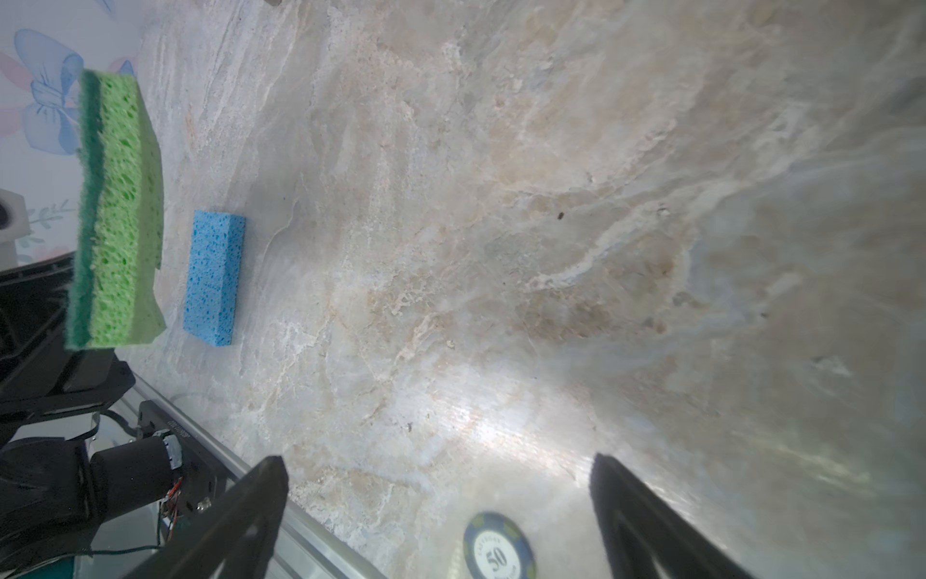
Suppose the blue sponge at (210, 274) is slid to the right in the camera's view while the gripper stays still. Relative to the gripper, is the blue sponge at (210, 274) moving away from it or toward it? Toward it
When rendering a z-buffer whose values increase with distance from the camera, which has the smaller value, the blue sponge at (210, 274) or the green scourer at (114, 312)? The green scourer
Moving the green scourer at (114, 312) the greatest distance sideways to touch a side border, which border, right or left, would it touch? Right
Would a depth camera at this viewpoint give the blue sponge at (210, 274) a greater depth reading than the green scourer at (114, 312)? Yes
